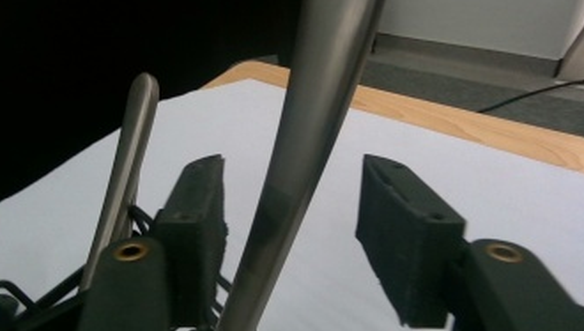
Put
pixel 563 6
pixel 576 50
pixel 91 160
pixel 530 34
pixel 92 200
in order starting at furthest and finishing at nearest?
pixel 576 50 > pixel 530 34 > pixel 563 6 > pixel 91 160 > pixel 92 200

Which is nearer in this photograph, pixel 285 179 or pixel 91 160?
pixel 285 179

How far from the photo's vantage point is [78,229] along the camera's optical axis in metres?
0.354

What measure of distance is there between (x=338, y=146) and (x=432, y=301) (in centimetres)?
32.1

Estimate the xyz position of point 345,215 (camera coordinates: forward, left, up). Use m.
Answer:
(0.326, -0.044, -0.041)

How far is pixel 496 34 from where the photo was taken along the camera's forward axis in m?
1.616

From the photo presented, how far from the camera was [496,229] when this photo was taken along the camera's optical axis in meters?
0.297

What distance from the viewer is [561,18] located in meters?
1.461

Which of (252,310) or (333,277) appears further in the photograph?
(333,277)

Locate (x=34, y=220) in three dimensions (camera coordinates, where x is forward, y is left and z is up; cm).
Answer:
(37.0, 26.3, -5.6)

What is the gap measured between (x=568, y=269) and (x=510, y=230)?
0.041 m

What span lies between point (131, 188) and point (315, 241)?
7.42 inches

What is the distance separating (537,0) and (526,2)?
0.109 feet

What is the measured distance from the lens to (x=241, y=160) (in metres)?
0.400

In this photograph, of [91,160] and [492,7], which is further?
[492,7]

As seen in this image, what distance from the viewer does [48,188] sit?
16.02 inches

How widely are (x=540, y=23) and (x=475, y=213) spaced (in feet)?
5.047

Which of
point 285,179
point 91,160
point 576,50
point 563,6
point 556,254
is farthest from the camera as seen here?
point 576,50

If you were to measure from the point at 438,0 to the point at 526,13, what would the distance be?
0.332m

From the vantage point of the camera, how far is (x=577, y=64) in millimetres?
1591

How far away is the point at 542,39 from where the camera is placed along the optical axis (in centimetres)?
153.3

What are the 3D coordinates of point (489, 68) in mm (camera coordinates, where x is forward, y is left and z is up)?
(1669, -818, 406)

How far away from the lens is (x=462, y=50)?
171.3 centimetres
